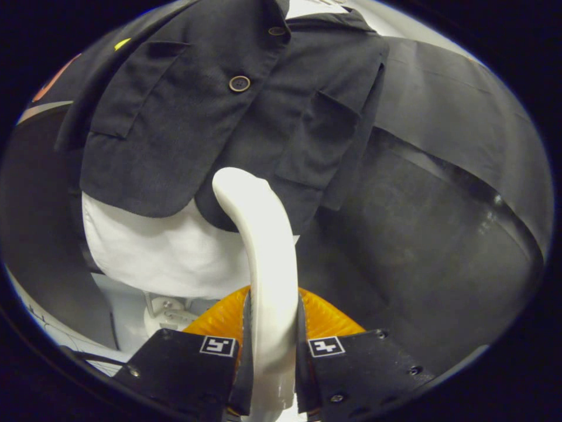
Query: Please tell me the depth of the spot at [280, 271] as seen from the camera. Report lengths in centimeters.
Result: 11.3cm
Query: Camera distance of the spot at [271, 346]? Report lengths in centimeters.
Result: 8.2cm
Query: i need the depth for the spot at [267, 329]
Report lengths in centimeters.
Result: 9.0cm
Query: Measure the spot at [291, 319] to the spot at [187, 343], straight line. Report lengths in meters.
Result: 0.064m
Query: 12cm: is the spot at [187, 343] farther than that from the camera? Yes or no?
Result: no
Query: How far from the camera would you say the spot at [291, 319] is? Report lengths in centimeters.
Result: 9.6cm
